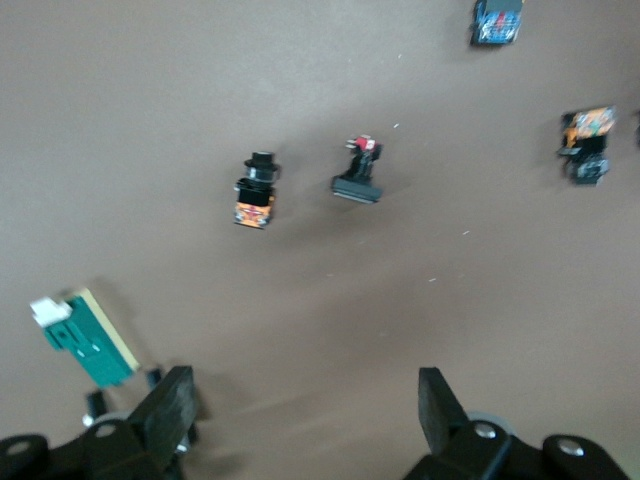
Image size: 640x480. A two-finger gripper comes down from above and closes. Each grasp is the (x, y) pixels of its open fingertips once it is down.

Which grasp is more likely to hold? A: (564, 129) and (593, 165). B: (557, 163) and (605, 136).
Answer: B

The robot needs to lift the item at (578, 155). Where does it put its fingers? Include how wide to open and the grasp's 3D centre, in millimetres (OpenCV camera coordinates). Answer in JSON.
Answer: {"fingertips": [[577, 189], [583, 103]], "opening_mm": 89, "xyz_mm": [270, -98, 401]}

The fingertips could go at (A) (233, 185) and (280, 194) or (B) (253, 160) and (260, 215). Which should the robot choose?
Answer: A

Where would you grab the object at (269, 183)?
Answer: [[229, 183], [284, 193]]

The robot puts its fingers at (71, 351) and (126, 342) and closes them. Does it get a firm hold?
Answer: Yes

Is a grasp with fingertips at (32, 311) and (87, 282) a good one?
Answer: No

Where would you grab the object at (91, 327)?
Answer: [[69, 356], [114, 319]]

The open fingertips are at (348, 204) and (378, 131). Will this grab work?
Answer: Yes

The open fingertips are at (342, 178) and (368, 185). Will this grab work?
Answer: No

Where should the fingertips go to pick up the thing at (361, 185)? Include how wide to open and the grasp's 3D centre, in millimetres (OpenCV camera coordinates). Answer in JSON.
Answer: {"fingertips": [[329, 165], [385, 195]], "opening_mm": 69, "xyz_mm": [38, -65, 413]}

